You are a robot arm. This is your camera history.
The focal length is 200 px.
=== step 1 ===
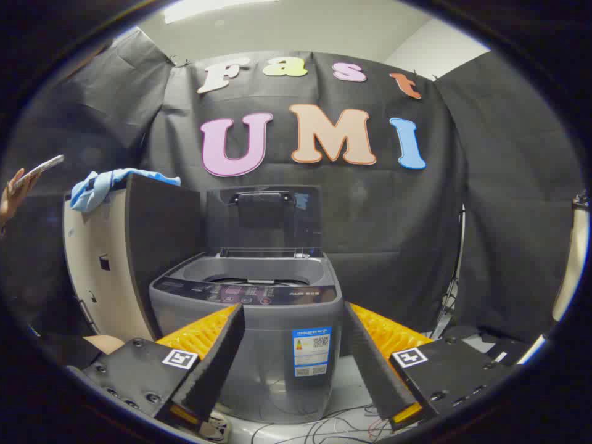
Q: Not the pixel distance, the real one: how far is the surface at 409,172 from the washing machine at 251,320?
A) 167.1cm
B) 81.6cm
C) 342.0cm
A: B) 81.6cm
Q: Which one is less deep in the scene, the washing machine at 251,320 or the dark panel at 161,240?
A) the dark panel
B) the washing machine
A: B) the washing machine
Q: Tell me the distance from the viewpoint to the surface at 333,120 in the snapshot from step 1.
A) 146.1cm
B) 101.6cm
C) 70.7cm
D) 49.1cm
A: C) 70.7cm
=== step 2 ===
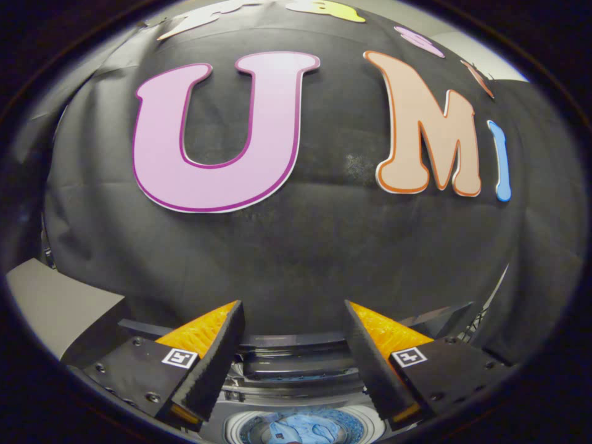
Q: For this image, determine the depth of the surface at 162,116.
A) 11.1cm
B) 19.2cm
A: B) 19.2cm
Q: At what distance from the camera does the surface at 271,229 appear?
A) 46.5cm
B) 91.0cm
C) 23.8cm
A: C) 23.8cm
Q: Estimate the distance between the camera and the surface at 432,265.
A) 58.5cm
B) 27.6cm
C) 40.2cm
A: B) 27.6cm
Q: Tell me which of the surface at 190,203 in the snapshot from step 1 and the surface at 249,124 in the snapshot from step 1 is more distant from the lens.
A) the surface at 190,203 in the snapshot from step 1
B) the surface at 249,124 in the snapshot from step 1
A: B) the surface at 249,124 in the snapshot from step 1
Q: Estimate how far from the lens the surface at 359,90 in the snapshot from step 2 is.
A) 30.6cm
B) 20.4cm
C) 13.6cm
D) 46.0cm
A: B) 20.4cm
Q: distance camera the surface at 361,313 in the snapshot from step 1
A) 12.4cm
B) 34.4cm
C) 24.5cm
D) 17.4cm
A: A) 12.4cm
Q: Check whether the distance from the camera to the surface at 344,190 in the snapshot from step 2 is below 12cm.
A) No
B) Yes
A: A) No
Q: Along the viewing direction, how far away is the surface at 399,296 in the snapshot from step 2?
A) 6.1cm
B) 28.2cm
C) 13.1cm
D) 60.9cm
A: B) 28.2cm
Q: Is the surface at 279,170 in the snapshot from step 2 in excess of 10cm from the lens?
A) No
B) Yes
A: B) Yes
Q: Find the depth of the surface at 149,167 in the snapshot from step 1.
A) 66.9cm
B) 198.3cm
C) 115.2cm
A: A) 66.9cm
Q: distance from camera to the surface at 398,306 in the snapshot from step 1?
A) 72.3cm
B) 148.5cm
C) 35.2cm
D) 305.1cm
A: A) 72.3cm
